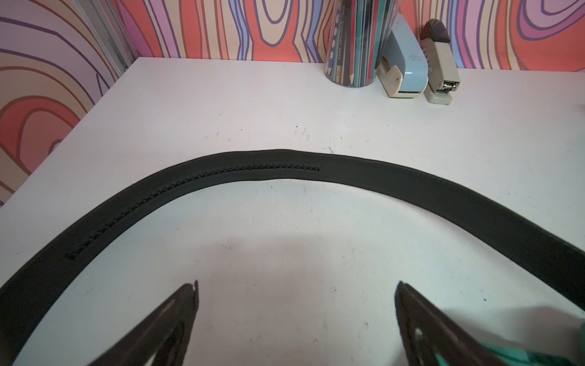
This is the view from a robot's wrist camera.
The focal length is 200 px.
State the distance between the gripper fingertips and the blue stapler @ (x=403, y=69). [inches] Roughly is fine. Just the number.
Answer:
12
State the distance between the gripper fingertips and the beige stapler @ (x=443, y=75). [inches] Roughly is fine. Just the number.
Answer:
13
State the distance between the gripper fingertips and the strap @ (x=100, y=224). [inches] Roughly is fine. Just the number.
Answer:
6
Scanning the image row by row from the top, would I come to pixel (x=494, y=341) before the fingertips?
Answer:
no
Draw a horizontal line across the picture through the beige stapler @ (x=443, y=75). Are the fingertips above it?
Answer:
no
